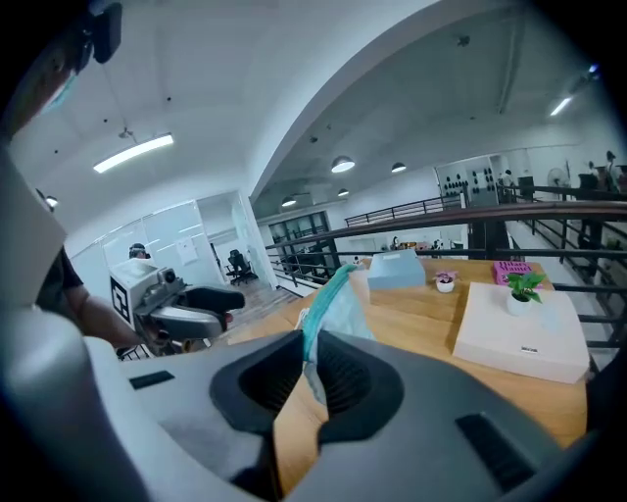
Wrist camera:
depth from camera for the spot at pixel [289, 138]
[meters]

1.349 m.

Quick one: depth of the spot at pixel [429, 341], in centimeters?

28.9 cm.

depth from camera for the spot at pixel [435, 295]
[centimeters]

43.0 cm.

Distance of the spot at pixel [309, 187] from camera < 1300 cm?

Yes.

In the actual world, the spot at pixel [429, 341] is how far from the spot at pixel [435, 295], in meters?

0.212 m.

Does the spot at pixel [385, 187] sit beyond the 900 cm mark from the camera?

No.

